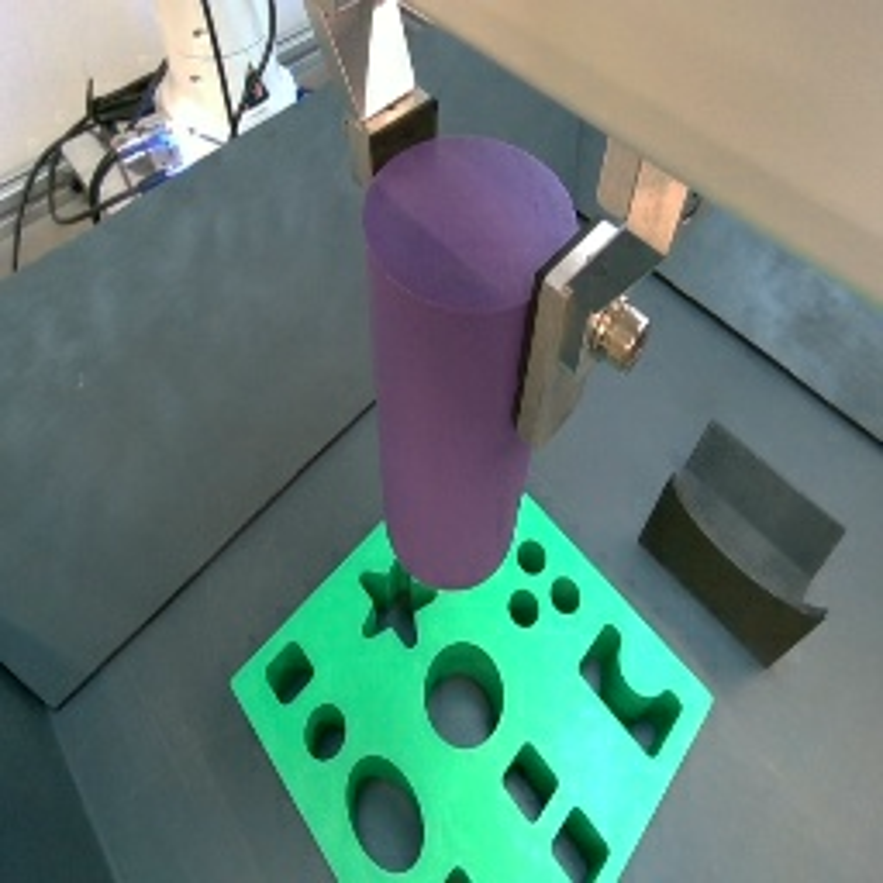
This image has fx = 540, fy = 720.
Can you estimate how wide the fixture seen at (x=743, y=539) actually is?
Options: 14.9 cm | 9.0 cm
14.9 cm
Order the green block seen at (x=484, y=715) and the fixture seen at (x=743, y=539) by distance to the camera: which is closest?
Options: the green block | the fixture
the green block
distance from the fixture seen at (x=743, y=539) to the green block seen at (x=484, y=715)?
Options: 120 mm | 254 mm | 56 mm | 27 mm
254 mm
